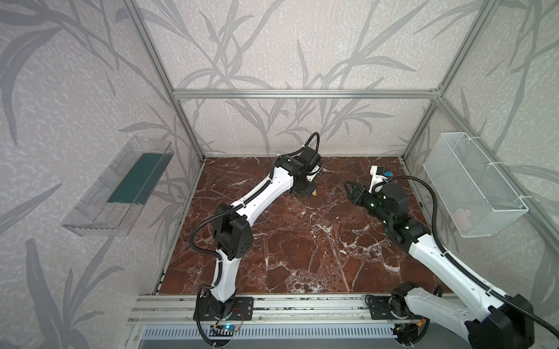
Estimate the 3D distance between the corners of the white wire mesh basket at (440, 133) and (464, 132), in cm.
9.6
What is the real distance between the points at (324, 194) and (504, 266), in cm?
68.7
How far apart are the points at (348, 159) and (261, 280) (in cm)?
77.7
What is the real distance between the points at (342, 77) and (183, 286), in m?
1.06
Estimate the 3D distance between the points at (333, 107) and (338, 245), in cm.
64.9
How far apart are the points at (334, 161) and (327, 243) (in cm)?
48.9
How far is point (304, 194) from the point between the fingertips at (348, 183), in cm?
16.4
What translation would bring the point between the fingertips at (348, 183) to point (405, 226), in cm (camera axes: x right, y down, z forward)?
9.9, 10.9, -20.3
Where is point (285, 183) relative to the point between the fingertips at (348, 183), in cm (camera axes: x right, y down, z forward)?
-22.0, -0.7, -18.3
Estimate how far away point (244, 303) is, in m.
0.76
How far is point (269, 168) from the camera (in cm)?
118.9
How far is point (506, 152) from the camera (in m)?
0.69
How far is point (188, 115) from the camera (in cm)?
105.4
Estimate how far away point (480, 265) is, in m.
0.79
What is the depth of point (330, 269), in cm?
84.6
